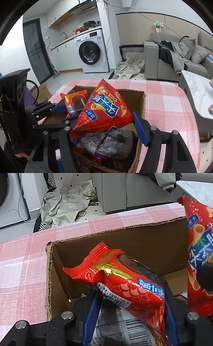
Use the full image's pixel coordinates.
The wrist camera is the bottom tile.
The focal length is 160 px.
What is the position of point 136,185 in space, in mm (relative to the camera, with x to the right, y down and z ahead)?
(242, -628, 1246)

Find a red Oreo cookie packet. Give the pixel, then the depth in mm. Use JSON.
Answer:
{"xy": [124, 281], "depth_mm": 105}

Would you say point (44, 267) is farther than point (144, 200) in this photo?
No

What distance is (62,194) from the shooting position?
1.911m

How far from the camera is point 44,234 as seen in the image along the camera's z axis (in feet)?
1.464

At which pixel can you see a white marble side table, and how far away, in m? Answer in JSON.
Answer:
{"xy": [212, 196], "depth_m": 0.922}

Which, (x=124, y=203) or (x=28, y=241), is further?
(x=124, y=203)

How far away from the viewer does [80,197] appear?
70.62 inches

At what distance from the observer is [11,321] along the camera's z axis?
262mm

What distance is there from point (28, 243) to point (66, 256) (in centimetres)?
28.0

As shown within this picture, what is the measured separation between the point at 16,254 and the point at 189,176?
5.801ft

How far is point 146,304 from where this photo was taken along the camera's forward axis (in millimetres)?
104

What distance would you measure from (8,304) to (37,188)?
1.531 metres

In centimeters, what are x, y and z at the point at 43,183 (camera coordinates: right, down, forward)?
(-83.1, -92.2, 174.6)

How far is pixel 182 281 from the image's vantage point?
0.273 m

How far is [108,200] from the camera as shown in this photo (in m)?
1.305

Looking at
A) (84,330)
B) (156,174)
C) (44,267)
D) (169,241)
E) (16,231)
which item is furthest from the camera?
(16,231)

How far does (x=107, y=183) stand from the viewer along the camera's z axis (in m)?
1.196

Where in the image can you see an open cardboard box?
(62,273)

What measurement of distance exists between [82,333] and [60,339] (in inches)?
0.55

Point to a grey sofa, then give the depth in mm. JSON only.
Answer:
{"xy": [143, 188], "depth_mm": 1276}
